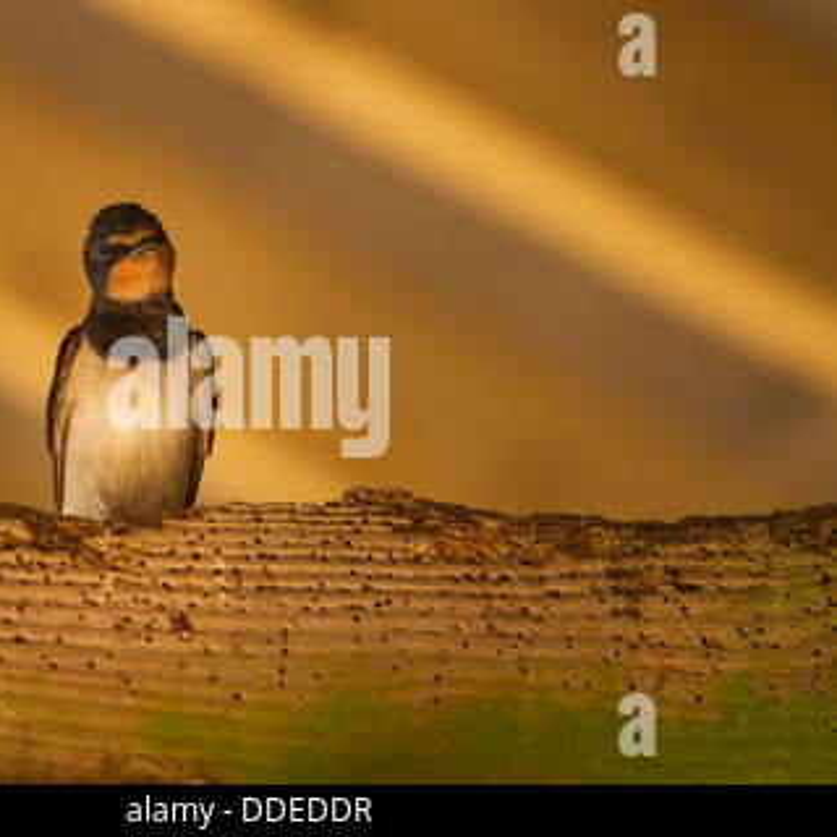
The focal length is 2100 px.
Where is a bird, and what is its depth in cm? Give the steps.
Position in the image: (90, 383)
Endpoints: (124, 516), (132, 202)
Apparent span = sqrt((132 - 124)^2 + (516 - 202)^2) = 314 px
Actual span: about 8.9 cm
Distance from the camera = focal length * actual span / apparent span = 2100 * 8.9 / 314 = 59.5 cm
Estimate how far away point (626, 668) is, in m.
0.421
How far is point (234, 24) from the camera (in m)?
0.631
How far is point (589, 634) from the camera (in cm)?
42.3
